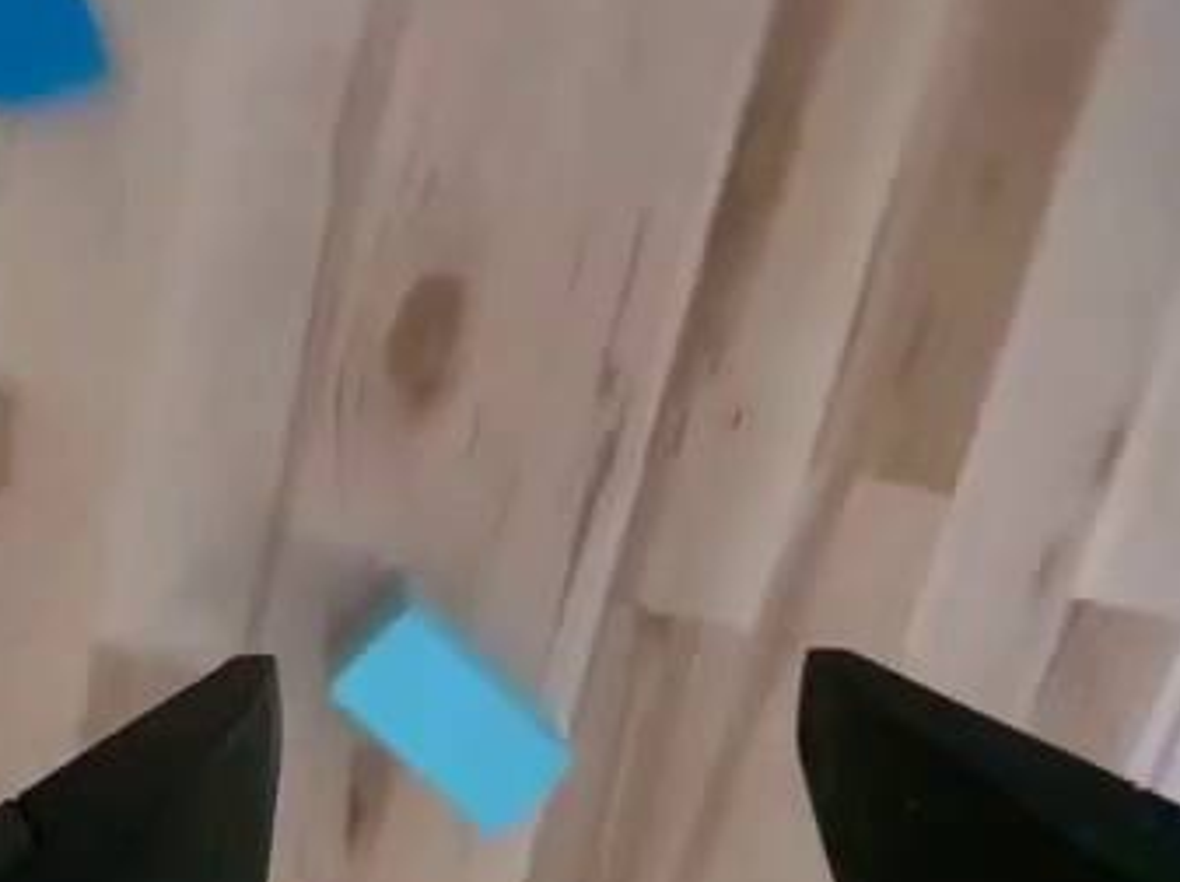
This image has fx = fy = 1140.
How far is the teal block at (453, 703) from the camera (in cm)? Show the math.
Real span ≈ 3.5 cm
Opposite edges: (401, 763), (492, 661)
Apparent span = √((492 - 401)² + (763 - 661)²) = 137 px
Distance = focal length × real span / apparent span = 1140 × 3.5 / 137 = 29.1 cm
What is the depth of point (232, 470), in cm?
30.4
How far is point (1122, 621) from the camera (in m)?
0.33
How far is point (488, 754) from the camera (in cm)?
29.1
